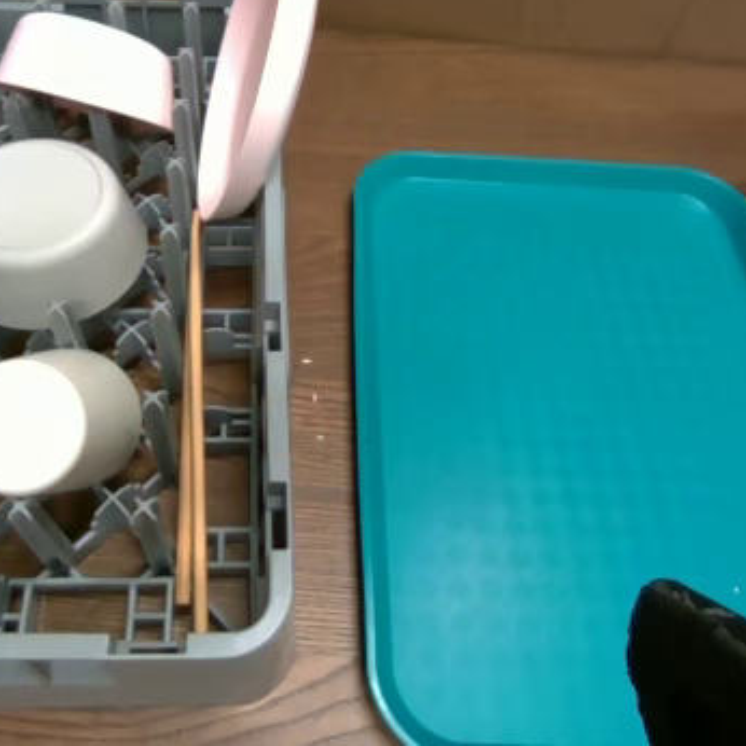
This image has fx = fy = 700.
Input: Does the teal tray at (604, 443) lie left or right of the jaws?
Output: Right
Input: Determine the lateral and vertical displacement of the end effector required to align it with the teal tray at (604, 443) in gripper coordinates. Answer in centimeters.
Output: 18.9 centimeters to the right, 16.3 centimeters down
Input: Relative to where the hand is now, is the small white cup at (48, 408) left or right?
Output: Left
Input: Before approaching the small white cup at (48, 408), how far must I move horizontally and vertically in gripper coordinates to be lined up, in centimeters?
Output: 10.3 centimeters to the left, 7.4 centimeters down
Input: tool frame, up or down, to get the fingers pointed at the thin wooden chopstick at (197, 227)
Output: Down
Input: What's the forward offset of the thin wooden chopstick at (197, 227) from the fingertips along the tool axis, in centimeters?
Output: 35.5 centimeters
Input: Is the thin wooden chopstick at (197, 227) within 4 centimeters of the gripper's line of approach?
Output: No
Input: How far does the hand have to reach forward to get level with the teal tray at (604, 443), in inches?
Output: 11.6 inches
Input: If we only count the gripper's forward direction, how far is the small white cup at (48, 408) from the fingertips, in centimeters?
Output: 18.1 centimeters
